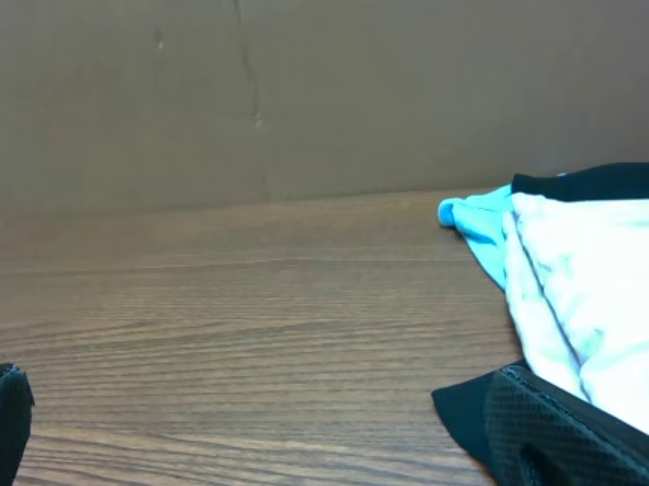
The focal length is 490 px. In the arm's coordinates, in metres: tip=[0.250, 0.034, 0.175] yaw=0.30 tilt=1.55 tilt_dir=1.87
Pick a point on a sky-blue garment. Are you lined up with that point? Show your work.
Sky-blue garment: at (476, 223)
Spot straight below the gripper: below the picture
Error right in the picture ≈ 0.189 m
Error up in the picture ≈ 0.355 m
Picture right, in the arm's axes = (cos(yaw), sin(yaw)) = (cos(0.30), sin(0.30)) = (0.955, 0.296)
Picture up, in the arm's axes = (-sin(yaw), cos(yaw)) = (-0.296, 0.955)
Move = error right × picture right + error up × picture up = 0.189 × (0.955, 0.296) + 0.355 × (-0.296, 0.955) = (0.075, 0.395) m
New position = tip + move = (0.250, 0.034) + (0.075, 0.395) = (0.325, 0.429) m
Length of the move = √(0.075² + 0.395²) = 0.402 m
Lined up (within 0.02 m)? 0.402 ≥ 0.02, so no
